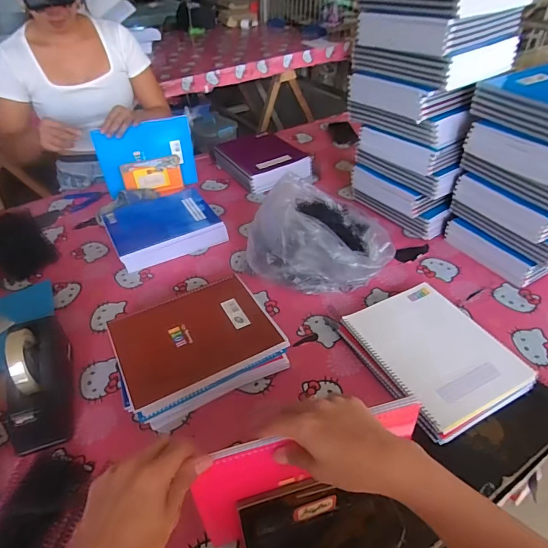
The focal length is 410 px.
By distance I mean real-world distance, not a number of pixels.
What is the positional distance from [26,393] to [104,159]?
2.358ft

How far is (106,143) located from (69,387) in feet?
2.286

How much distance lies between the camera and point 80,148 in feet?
3.674

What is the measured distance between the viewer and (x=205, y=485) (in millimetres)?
523

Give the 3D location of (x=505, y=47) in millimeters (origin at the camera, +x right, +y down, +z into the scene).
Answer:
(483, -472, 851)

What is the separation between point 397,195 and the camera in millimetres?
1011

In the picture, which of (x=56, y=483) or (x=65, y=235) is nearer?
(x=56, y=483)

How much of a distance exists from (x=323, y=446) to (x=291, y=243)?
0.501m

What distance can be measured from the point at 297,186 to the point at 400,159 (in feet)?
0.807

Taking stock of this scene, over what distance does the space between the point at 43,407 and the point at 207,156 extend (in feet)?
3.339

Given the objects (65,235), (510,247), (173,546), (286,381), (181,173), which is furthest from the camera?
(181,173)

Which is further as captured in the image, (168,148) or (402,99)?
(168,148)

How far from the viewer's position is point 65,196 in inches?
50.29

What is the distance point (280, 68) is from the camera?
2.563 m

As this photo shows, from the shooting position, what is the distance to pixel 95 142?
1.103 metres

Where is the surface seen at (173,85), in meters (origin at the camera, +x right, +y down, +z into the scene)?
(-0.572, -1.066, 2.313)

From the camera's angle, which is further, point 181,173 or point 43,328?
point 181,173

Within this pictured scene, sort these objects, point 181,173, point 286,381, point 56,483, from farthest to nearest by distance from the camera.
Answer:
1. point 181,173
2. point 286,381
3. point 56,483

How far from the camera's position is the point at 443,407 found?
0.645m

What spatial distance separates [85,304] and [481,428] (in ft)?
2.607

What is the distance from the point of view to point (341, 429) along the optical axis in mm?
367

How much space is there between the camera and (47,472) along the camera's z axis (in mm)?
601

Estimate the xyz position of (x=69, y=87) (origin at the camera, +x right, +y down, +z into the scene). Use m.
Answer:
(-0.587, -0.534, 1.170)
